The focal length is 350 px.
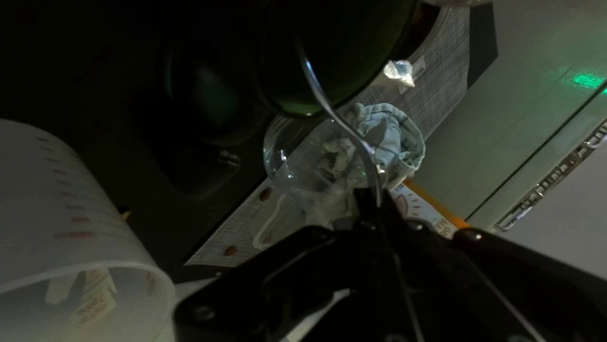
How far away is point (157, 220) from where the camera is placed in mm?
311

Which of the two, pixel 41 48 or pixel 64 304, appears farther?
pixel 64 304

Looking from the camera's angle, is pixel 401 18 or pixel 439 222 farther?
pixel 439 222

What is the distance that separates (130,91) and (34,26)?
0.187ft

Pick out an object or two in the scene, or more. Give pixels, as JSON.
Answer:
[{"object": "fork", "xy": [323, 101]}]

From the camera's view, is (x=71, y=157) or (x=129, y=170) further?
(x=129, y=170)

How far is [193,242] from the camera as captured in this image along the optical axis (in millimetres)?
372

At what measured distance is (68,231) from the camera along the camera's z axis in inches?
5.22

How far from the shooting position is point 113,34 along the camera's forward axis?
0.185 meters

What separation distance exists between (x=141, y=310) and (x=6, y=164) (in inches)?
4.09

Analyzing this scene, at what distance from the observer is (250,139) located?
0.314m

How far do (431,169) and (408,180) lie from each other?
149mm

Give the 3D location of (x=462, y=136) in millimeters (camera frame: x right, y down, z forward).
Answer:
(314, -73, 702)

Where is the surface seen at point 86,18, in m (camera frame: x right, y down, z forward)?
(-0.109, -0.076, 0.172)

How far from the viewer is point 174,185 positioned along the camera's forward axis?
0.248 metres

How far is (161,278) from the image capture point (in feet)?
0.575

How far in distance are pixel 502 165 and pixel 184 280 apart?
59.1cm

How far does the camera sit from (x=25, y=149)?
16.3cm
